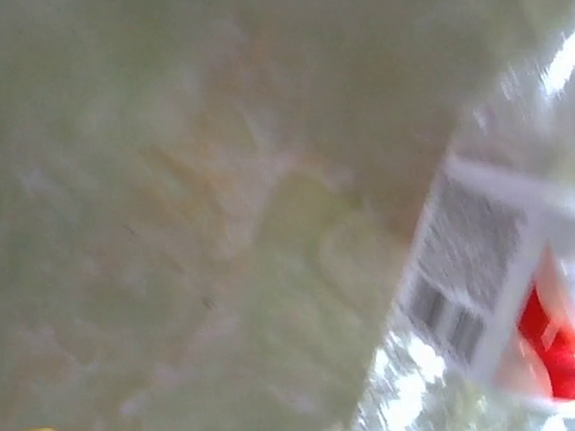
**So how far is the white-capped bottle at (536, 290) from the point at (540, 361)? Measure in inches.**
Looks like 0.7 in.

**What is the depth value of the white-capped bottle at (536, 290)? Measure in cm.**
About 12.6 cm.

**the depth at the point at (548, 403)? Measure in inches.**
Estimated at 5.2 in.

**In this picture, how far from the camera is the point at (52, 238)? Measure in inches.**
Looks like 8.9 in.

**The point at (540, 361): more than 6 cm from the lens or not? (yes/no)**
Yes

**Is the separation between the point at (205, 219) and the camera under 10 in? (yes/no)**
Yes

